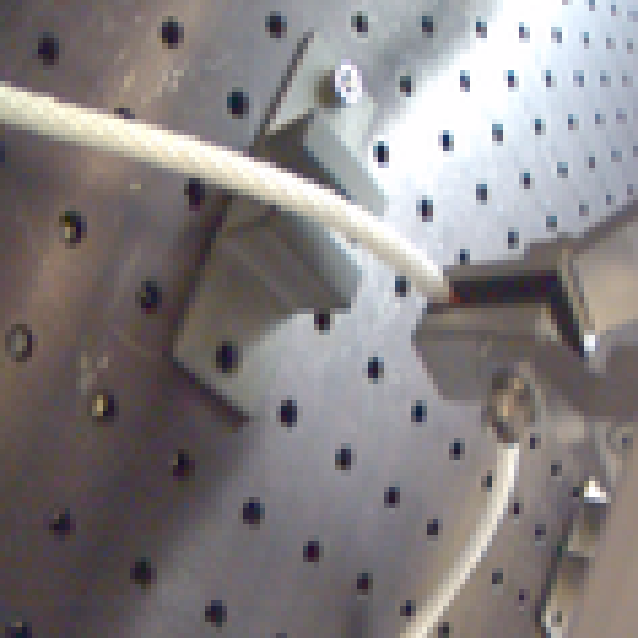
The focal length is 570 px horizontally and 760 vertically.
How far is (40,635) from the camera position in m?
0.126

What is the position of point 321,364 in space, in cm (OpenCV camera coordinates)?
(0.1, 1.1, 17.7)

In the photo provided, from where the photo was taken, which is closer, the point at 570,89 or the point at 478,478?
the point at 478,478

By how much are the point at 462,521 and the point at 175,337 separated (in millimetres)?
132

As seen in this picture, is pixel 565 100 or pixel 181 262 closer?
pixel 181 262

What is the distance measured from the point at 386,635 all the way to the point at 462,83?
0.166 meters

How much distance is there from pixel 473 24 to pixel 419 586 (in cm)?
17.3

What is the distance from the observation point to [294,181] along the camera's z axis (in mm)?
130

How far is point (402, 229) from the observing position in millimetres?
197

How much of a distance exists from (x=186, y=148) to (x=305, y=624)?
118mm

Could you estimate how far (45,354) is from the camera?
128 millimetres

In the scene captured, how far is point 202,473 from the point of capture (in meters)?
0.153

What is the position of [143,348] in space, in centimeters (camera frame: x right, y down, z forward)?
(-4.6, 0.6, 14.3)

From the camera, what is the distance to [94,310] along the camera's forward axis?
13.6 cm

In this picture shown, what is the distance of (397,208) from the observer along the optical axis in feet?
0.641

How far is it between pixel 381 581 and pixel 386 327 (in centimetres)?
6.8

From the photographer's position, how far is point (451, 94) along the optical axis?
0.213 metres

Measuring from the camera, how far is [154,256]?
0.475ft

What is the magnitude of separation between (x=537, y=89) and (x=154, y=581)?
229 mm

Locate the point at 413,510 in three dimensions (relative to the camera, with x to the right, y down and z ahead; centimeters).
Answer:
(3.5, 5.3, 20.2)

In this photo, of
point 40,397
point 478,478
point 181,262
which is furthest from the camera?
point 478,478

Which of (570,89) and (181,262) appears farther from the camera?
(570,89)

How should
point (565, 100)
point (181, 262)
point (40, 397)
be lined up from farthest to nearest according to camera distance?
point (565, 100) → point (181, 262) → point (40, 397)
